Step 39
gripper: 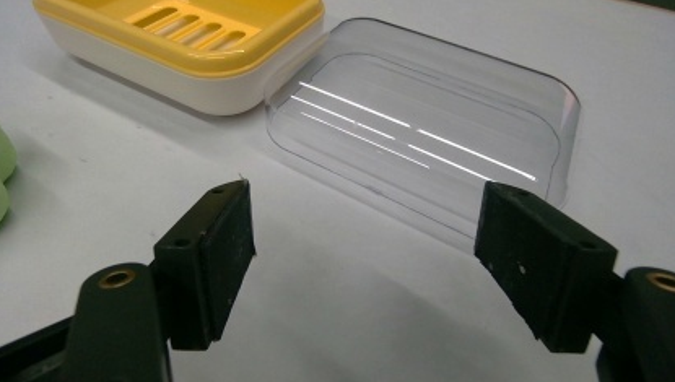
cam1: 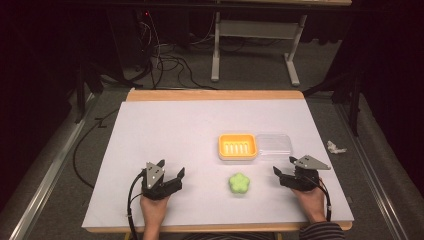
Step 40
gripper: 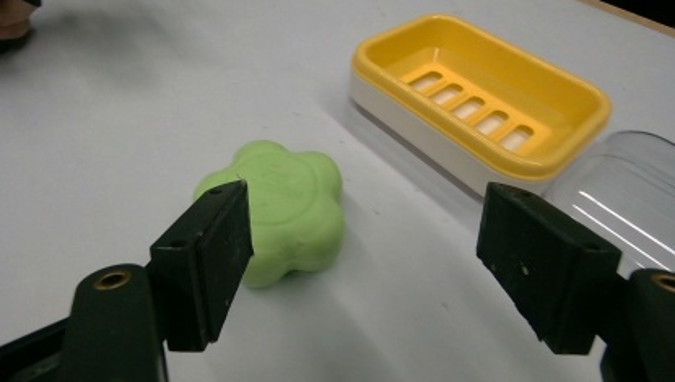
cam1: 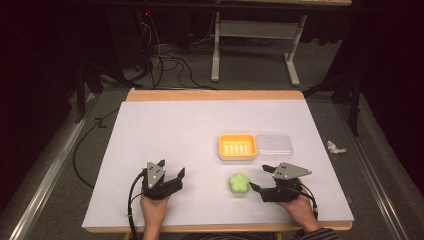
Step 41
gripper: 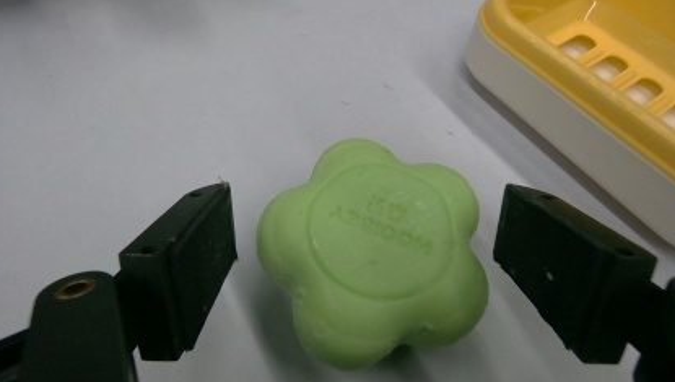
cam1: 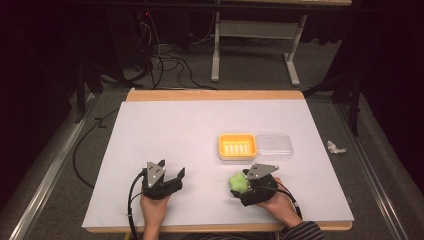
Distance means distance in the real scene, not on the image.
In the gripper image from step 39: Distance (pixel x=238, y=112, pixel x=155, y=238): 67 mm
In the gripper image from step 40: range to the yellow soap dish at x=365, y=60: 200 mm
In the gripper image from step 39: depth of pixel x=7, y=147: 133 mm
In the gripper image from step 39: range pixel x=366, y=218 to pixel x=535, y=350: 71 mm
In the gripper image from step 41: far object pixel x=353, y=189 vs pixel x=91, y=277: Pixel x=353, y=189
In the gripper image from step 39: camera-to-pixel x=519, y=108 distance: 190 mm
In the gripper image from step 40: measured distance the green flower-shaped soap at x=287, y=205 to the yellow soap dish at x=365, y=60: 108 mm
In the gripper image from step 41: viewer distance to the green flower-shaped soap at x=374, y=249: 87 mm
